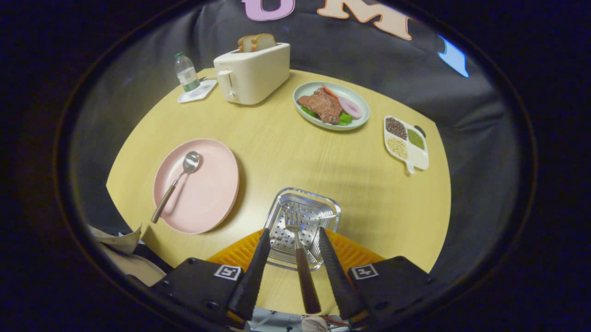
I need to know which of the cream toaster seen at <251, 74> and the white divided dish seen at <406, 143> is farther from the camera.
That's the white divided dish.
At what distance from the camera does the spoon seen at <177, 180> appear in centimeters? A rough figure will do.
Its depth is about 23 cm.
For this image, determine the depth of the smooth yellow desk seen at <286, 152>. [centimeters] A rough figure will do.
The smooth yellow desk seen at <286, 152> sits about 30 cm away.
